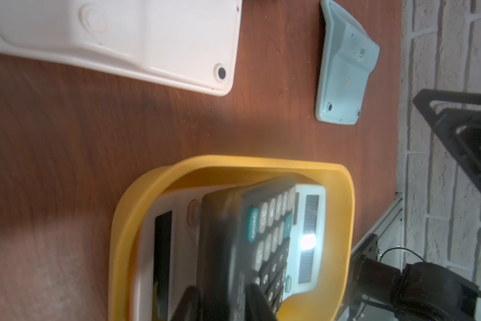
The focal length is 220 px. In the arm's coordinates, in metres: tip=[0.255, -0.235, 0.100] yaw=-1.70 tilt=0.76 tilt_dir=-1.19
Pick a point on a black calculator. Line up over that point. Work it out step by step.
Black calculator: at (245, 222)
Where the gripper would land: (178, 253)
Gap right in the picture ≈ 0.003 m
Gap up in the picture ≈ 0.032 m
Picture right, in the arm's axes = (cos(yaw), sin(yaw)) = (cos(-1.70), sin(-1.70)) = (-0.129, -0.992)
Picture up, in the arm's axes = (-sin(yaw), cos(yaw)) = (0.992, -0.129)
Move = gap right × picture right + gap up × picture up = 0.003 × (-0.129, -0.992) + 0.032 × (0.992, -0.129) = (0.031, -0.007) m
Goal = tip + move = (0.255, -0.235) + (0.031, -0.007) = (0.286, -0.242) m
Length of the move = √(0.031² + (-0.007)²) = 0.032 m
Lined up before moving (within 0.02 m)? 0.032 ≥ 0.02, so no
